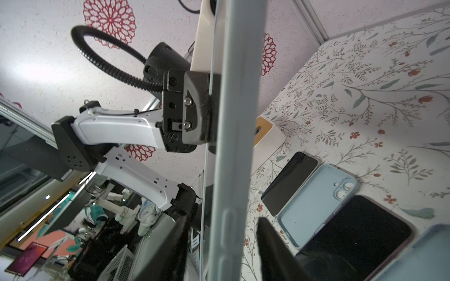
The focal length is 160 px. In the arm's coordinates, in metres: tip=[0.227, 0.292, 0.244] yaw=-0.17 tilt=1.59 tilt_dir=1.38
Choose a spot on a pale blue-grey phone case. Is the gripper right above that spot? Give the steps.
Pale blue-grey phone case: pixel (313, 206)
Spot straight below the gripper: below the picture
Offset right in the picture ~ 0.012 m
Offset up in the picture ~ 0.152 m
Picture right, in the arm's axes = (cos(yaw), sin(yaw)) = (cos(-0.17), sin(-0.17)) = (0.986, -0.169)
Picture up, in the arm's axes = (-sin(yaw), cos(yaw)) = (0.169, 0.986)
Move = offset right * picture right + offset up * picture up = 0.012 * (0.986, -0.169) + 0.152 * (0.169, 0.986) = (0.038, 0.148) m
New position = tip + move = (0.227, 0.292) + (0.038, 0.148) = (0.265, 0.440) m
Distance to move = sqrt(0.038**2 + 0.148**2) = 0.153 m
Lined up (within 0.02 m)? 0.153 >= 0.02, so no
